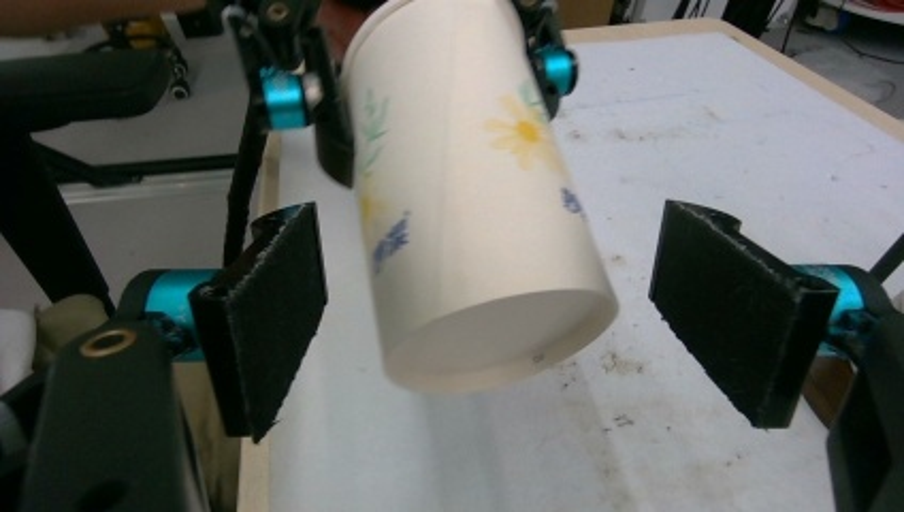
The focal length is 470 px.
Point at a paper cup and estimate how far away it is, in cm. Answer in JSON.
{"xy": [493, 297], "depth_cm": 8.9}
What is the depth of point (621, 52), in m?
0.50
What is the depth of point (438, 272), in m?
0.09
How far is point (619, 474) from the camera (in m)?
0.20
